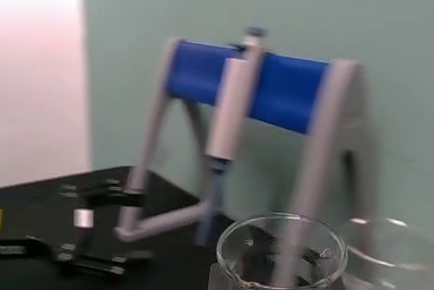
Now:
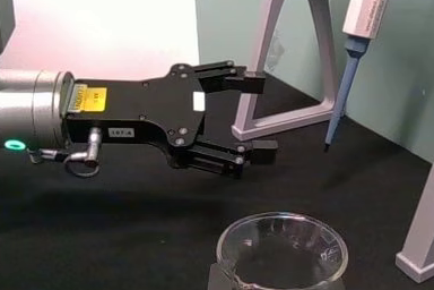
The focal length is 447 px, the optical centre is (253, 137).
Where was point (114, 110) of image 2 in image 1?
[5, 229]
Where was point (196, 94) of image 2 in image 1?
[78, 211]
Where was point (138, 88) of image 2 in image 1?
[28, 208]
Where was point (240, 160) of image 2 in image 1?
[120, 270]
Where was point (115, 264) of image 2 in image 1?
out of view
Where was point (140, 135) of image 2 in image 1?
[27, 251]
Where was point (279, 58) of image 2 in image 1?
[165, 160]
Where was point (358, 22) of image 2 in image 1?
[219, 146]
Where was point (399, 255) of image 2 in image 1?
out of view
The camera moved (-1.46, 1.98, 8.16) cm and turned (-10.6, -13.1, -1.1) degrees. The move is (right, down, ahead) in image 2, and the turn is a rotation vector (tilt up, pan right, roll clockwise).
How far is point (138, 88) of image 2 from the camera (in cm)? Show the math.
Same point in image 1: (28, 208)
Lens distortion: small
Corrected for the turn = (28, 208) rotated by (10.6, 13.1, 1.1) degrees = (146, 119)
Shift in y = 119 - 88 = 31 px
Pixels from centre = 119 - 137 = -18 px
Depth = (focal length * move down - pixels from centre * move ahead) / shift = (447 * 1.98 - (-18) * 8.16) / 31 = (885.06 - (-146.88)) / 31 = 1031.94 / 31 = 33.3 cm
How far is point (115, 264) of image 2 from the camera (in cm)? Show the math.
Same point in image 1: out of view, so can't triangulate
Depth by eye ~ 35.5 cm
